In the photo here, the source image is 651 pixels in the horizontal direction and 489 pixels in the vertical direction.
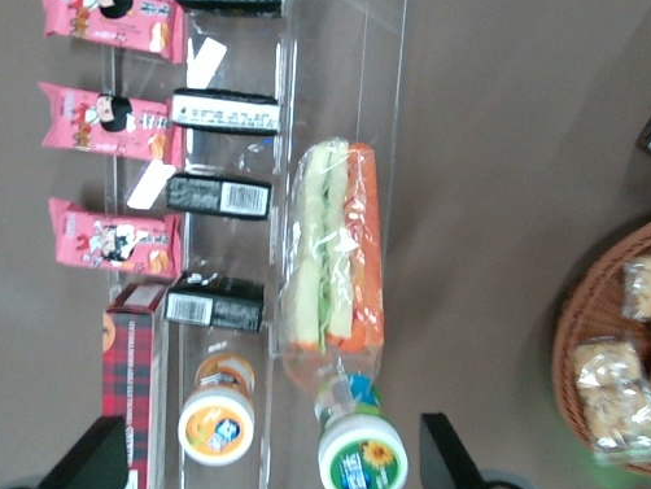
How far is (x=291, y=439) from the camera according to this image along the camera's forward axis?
1.774 ft

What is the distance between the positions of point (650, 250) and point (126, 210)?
20.40 inches

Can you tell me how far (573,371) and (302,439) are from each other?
29.0 cm

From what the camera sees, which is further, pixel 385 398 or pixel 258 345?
pixel 385 398

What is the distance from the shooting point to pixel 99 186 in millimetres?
484

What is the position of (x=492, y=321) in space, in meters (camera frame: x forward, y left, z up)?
(0.544, -0.179, -0.083)

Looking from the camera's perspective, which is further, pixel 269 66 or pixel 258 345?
pixel 258 345

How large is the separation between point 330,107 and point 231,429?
30.5 cm

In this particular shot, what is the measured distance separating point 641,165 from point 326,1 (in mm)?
359

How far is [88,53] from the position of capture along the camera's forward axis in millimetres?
458

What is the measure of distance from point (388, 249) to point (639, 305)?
10.03 inches

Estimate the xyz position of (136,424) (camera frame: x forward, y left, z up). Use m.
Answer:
(0.415, 0.160, -0.153)

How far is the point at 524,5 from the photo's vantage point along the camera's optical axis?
1.571ft

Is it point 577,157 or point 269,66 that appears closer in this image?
point 269,66

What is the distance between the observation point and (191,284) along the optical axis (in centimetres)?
37.6

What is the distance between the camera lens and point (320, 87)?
0.481 meters

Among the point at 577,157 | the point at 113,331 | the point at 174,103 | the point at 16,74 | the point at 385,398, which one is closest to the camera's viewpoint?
the point at 174,103

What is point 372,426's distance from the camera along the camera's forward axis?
0.307m

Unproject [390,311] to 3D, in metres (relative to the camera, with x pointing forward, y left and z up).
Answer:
(0.534, -0.069, -0.072)

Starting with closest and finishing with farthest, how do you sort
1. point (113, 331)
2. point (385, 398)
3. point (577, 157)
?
point (113, 331), point (577, 157), point (385, 398)

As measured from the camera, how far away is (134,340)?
39.9 centimetres

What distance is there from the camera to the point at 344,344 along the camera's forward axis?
270 millimetres

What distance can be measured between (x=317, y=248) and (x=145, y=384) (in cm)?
22.0
